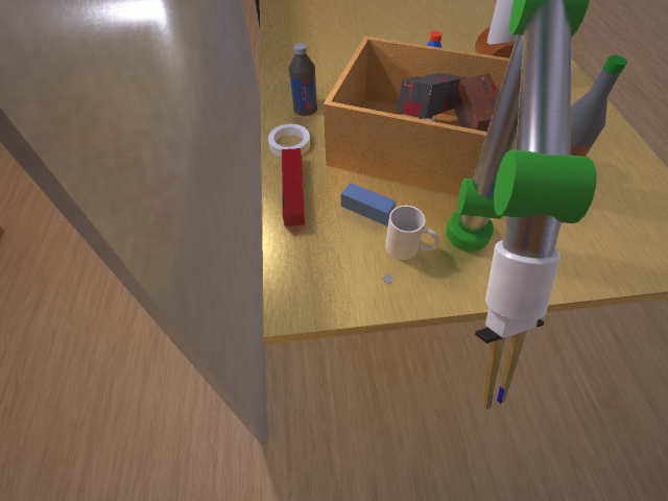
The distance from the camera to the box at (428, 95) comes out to 32.0 inches.
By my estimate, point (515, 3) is 21.5 inches from the camera.
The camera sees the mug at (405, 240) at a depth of 29.6 inches.
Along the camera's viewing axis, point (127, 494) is 50.8 inches out.
